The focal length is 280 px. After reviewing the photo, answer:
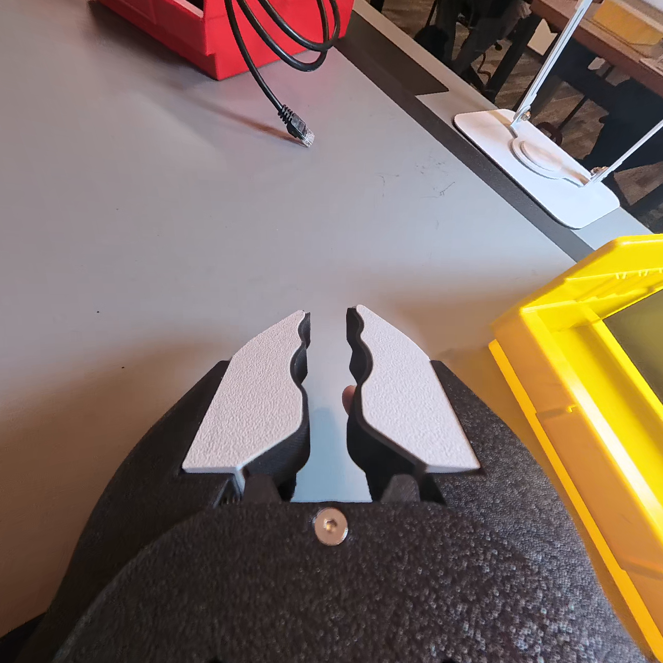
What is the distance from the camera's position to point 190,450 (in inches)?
2.61

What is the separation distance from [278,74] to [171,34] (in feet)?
0.367

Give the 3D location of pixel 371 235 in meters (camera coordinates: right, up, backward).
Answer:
(0.035, 0.085, -0.245)

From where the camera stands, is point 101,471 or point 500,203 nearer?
point 101,471

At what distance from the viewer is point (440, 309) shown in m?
0.226

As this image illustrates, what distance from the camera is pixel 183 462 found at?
2.52 inches

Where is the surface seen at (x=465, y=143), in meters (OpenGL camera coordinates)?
(0.176, 0.247, -0.365)

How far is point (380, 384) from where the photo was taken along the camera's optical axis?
0.085m

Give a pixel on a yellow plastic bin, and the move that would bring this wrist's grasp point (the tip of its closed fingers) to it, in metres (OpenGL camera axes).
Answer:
(559, 358), offset (0.132, -0.024, -0.016)

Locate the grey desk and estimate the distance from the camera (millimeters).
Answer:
(143, 233), 193 millimeters

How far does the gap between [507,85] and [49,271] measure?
384.2 centimetres

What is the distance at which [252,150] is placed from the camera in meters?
0.260

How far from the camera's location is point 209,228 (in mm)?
208

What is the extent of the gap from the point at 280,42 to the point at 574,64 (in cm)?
150.3

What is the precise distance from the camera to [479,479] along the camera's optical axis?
61mm

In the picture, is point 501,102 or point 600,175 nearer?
point 600,175

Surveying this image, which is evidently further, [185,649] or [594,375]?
[594,375]

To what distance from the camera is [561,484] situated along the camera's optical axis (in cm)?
18.3

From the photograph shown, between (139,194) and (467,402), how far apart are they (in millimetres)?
253
